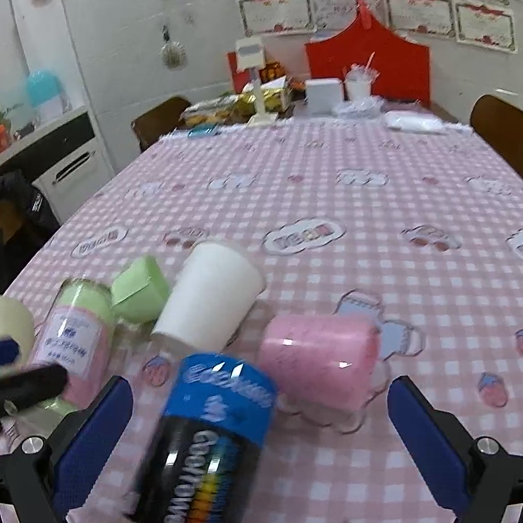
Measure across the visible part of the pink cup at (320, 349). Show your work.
True span ~ 5.7 cm
Edge pixels: (310, 404), (327, 314)
Apparent span = sqrt((327 - 310)**2 + (404 - 314)**2) = 92 px
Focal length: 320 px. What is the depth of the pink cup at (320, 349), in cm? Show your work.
Depth = focal length * true span / apparent span = 320 * 5.7 / 92 = 19.8 cm
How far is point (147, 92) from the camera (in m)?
1.174
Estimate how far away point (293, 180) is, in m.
0.468
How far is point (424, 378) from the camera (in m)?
0.212
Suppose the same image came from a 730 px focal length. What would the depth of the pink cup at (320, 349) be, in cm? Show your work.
Depth = focal length * true span / apparent span = 730 * 5.7 / 92 = 45.2 cm
